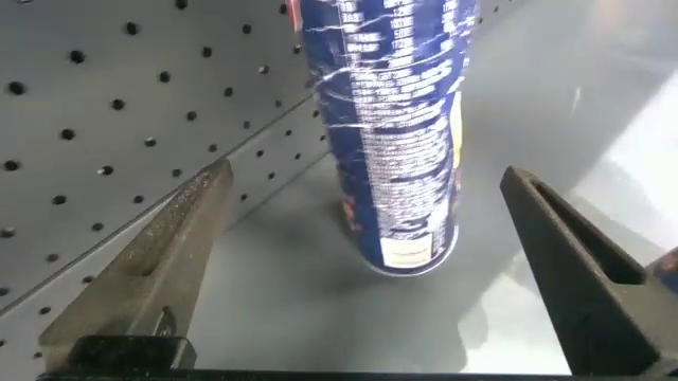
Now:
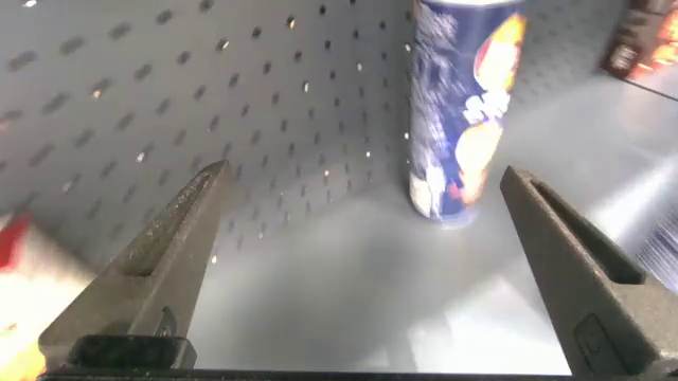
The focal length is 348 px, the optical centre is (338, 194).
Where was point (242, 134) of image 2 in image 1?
[33, 128]
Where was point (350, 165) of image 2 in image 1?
[263, 144]
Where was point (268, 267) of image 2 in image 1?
hidden
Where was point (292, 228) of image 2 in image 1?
hidden
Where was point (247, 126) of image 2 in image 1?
[37, 111]
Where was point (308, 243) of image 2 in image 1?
[225, 270]
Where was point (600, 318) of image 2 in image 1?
on the gripper
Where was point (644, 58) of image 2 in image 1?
out of view
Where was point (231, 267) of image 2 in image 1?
hidden
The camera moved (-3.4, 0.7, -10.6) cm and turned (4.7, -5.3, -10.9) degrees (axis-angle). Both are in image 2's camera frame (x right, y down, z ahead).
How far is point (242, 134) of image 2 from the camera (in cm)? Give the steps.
In image 1: (33, 128)
Lens distortion: small
Without the rotation = (33, 128) rotated by (-4.7, 5.3, 10.9) degrees = (104, 112)
Shift in x = 104 − 242 = -138 px
Pixels from centre = 104 − 338 = -234 px
Depth = (focal length × move right − pixels from centre × move ahead) ÷ shift = (348 × (-3.4) − (-234) × (-10.6)) ÷ (-138) = (-1183.2 − 2480.4) ÷ (-138) = -3663.6 ÷ (-138) = 26.5 cm
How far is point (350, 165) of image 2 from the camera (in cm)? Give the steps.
In image 1: (263, 144)
Lens distortion: small
Without the rotation = (263, 144) rotated by (-4.7, 5.3, 10.9) degrees = (304, 163)
Shift in x = 304 − 350 = -46 px
Pixels from centre = 304 − 338 = -34 px
Depth = (focal length × move right − pixels from centre × move ahead) ÷ shift = (348 × (-3.4) − (-34) × (-10.6)) ÷ (-46) = (-1183.2 − 360.4) ÷ (-46) = -1543.6 ÷ (-46) = 33.6 cm
